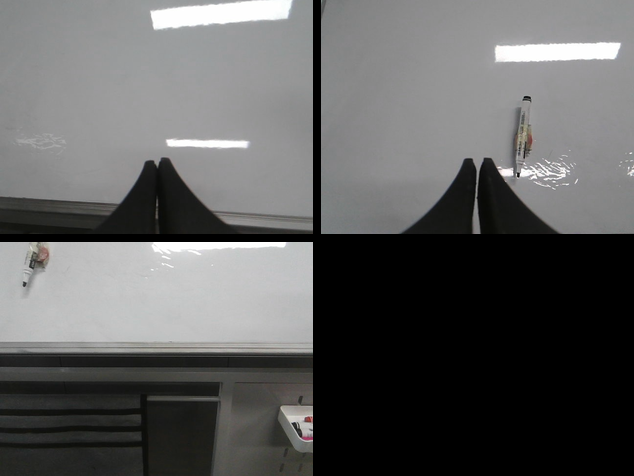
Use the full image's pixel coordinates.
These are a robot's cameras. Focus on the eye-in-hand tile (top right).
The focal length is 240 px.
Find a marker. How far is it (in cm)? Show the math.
Pixel: (523, 134)
Opposite edges: (522, 166), (527, 96)
Apparent size = sqrt((527 - 522)^2 + (166 - 96)^2) = 70 px
Actual size ≈ 12.0 cm
Distance from the camera = focal length * actual size / apparent size = 240 * 12.0 / 70 = 41.1 cm
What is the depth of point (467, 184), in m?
0.087
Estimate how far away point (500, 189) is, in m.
0.085
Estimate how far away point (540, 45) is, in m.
0.481
